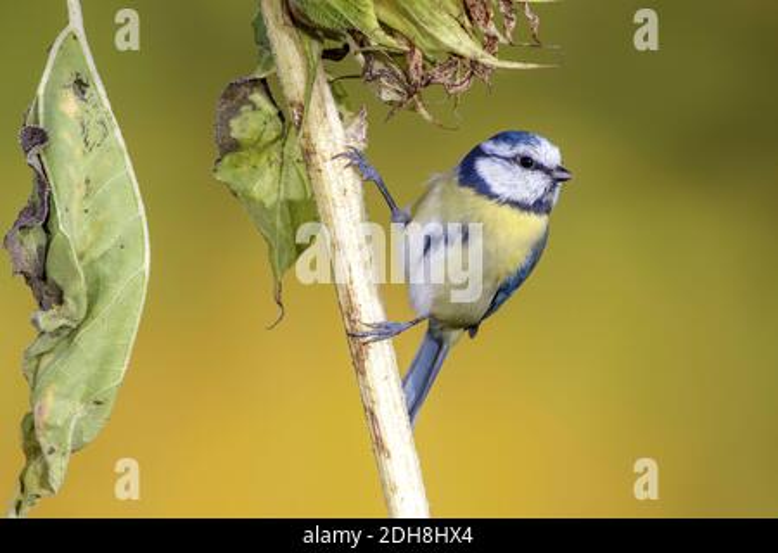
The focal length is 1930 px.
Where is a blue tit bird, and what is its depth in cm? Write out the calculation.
Pixel: (507, 239)
Edge pixels: (407, 405), (524, 132)
Span in the image = √((524 - 407)² + (405 - 132)²) = 297 px
True span ≈ 11.8 cm
Depth = focal length × true span / span in the image = 1930 × 11.8 / 297 = 76.7 cm
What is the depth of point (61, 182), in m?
0.51
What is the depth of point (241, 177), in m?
0.54
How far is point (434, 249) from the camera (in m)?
0.72
